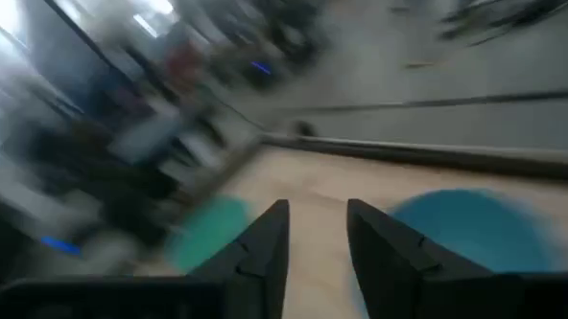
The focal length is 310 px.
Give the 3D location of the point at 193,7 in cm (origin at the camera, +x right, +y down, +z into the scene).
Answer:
(-128.3, -216.1, 439.9)

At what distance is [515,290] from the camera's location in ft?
0.12

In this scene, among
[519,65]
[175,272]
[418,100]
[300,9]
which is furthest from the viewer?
[300,9]

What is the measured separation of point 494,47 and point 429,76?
48.0 cm

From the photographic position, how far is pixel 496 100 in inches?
72.18

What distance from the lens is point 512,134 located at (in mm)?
1554

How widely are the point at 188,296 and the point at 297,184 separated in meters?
0.57

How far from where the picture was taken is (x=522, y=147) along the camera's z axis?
1.45 m

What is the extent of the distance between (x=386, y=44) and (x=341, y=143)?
11.382 ft

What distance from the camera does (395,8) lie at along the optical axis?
169.89 inches

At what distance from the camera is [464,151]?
1.310ft

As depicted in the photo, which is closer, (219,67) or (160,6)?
(160,6)

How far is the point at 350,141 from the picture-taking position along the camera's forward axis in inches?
23.04

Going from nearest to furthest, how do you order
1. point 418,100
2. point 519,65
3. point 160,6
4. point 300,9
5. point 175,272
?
point 175,272
point 519,65
point 418,100
point 160,6
point 300,9

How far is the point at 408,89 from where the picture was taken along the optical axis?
2.52 m

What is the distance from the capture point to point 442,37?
9.504ft

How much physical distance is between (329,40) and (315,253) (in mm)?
4888

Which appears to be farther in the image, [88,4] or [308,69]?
[308,69]

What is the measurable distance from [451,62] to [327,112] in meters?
1.15

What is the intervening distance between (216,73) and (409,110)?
129.11 inches

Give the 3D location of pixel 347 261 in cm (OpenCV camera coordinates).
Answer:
(8.0, 12.6, 38.8)

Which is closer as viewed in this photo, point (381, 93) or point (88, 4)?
point (381, 93)

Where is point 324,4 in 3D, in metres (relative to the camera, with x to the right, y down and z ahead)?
(0.637, -2.424, 4.820)
